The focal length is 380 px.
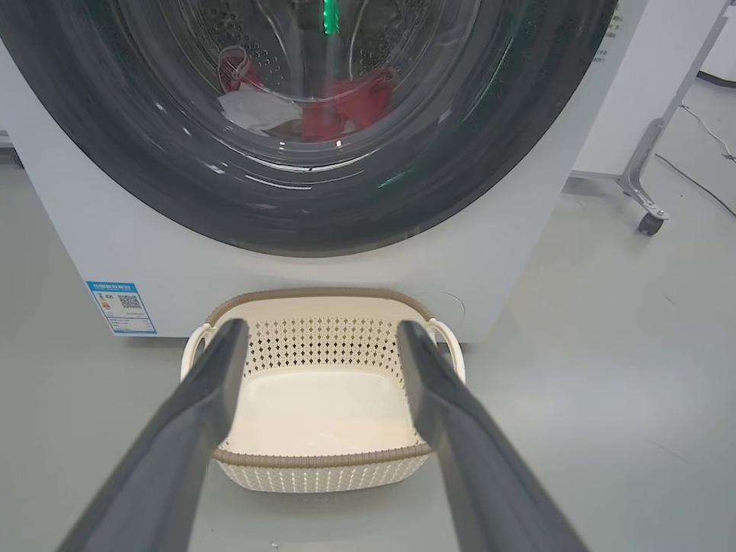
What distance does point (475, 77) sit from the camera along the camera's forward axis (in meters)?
0.331

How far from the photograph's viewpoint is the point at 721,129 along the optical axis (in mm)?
1770

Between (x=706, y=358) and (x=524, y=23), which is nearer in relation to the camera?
(x=524, y=23)

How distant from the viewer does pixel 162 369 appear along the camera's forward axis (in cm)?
51.1

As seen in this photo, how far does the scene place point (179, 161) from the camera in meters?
0.332

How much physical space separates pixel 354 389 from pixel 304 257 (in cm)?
22.6

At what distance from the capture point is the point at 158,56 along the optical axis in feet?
1.042

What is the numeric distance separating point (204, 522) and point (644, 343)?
2.477 ft

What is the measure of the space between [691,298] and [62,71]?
1.081m

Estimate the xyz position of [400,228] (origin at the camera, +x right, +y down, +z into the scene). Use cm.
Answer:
(3.2, -4.6, 38.6)

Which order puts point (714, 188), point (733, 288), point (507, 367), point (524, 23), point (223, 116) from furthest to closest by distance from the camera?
1. point (714, 188)
2. point (733, 288)
3. point (507, 367)
4. point (223, 116)
5. point (524, 23)

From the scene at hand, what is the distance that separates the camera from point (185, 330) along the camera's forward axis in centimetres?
51.6

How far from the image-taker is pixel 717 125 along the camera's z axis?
181.8 centimetres

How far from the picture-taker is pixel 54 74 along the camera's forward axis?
0.272 m

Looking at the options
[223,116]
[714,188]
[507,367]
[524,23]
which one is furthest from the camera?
[714,188]

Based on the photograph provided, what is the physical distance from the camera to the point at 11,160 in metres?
0.918

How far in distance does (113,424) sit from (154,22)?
46.0 centimetres

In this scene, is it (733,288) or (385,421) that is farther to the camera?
(733,288)

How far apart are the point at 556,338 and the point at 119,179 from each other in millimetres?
688

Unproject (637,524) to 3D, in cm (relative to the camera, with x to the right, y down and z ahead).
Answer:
(32.3, 29.7, 44.4)

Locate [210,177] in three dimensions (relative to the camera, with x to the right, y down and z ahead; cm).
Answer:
(-14.9, -9.3, 34.3)

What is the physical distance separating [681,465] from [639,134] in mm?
809
